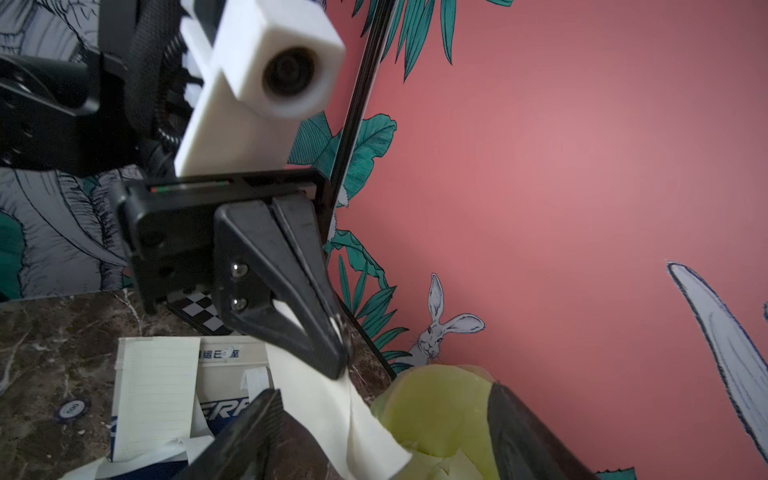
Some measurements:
In this image, is the thin white paper receipt strip @ (x=161, y=359) less than 16 cm from the tips of the fingers?
1. Yes 2. No
2
